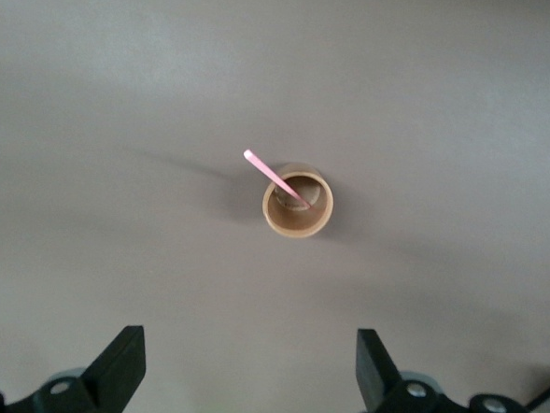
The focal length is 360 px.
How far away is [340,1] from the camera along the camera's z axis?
489 millimetres

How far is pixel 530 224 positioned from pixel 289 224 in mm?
379

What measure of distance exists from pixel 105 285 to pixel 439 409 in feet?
1.962

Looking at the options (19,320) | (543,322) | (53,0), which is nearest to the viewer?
(53,0)

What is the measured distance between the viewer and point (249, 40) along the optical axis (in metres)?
0.505

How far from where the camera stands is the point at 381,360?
0.122 meters

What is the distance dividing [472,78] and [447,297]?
0.332 meters

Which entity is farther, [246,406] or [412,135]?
[246,406]

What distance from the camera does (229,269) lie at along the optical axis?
0.580 m

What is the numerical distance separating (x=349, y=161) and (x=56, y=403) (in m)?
0.483

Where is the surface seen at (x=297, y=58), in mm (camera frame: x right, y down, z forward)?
(32, -209, 507)

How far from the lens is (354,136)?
527 mm

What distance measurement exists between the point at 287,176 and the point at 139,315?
14.72 inches

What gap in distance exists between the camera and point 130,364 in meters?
0.136

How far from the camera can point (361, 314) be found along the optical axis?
58.5cm

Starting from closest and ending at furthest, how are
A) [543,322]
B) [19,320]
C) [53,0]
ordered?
[53,0]
[543,322]
[19,320]

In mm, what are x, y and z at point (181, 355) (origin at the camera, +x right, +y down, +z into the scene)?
(-160, 255, 617)

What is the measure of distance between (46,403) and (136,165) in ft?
1.604

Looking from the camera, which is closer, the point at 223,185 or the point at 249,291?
the point at 223,185

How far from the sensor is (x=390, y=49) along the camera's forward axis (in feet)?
1.636

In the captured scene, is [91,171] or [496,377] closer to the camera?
[91,171]

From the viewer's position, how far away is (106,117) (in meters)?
0.538

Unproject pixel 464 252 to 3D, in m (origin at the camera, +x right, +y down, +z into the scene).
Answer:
(0.294, 0.072, 0.555)
